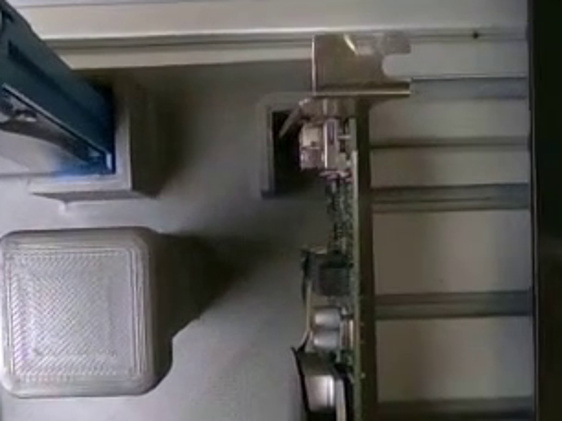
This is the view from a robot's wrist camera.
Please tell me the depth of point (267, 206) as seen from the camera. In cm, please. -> about 26.1 cm
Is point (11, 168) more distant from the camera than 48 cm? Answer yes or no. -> no
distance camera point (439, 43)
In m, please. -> about 0.270 m
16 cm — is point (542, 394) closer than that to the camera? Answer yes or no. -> no
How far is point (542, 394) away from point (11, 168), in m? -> about 0.196 m
